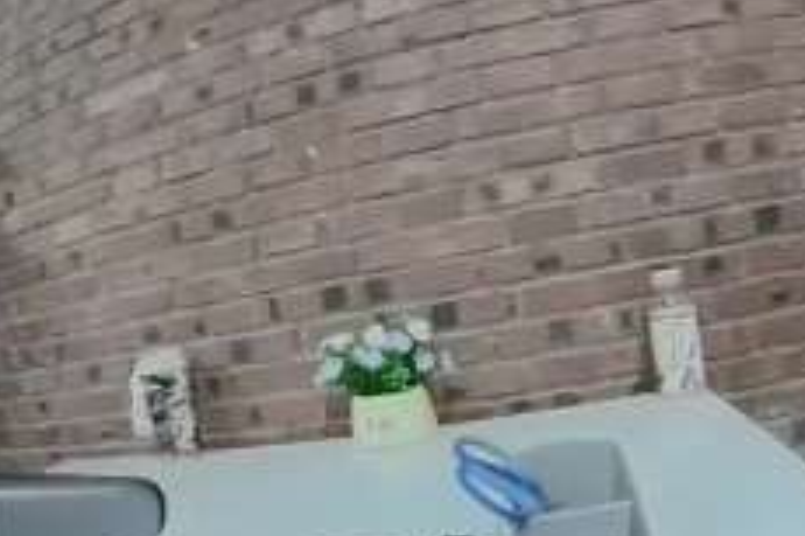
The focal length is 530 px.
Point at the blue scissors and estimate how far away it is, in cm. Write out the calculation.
Location: (488, 478)
Edge pixels: (457, 447), (532, 515)
Span in the image = √((532 - 457)² + (515 - 447)²) = 101 px
Physical span ≈ 6.8 cm
Depth = focal length · physical span / span in the image = 530 · 6.8 / 101 = 35.7 cm
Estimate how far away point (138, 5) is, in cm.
88.6
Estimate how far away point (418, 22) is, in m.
0.808
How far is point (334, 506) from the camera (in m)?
0.563
